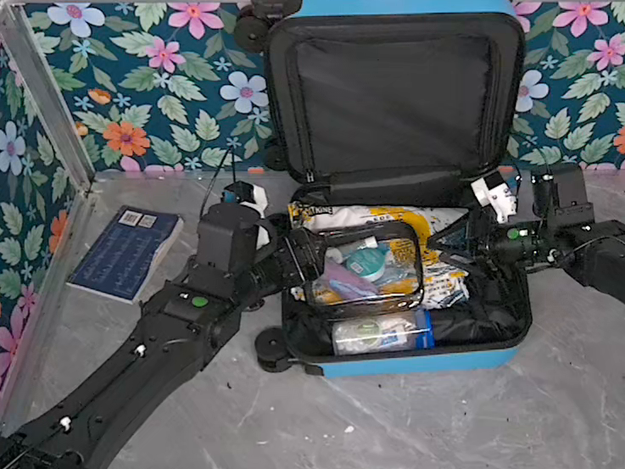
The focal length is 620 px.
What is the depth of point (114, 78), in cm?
108.5
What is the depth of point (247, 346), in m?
0.984
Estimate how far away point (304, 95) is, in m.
0.938
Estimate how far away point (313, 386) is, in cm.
94.8
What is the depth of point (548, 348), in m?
0.994
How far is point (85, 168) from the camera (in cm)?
122.8
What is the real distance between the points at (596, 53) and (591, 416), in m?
0.598
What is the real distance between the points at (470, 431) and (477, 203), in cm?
33.0
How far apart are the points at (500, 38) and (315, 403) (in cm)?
59.1
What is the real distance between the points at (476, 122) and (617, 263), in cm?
40.7
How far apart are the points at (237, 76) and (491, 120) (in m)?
0.442
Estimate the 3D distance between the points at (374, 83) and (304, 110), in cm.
11.7
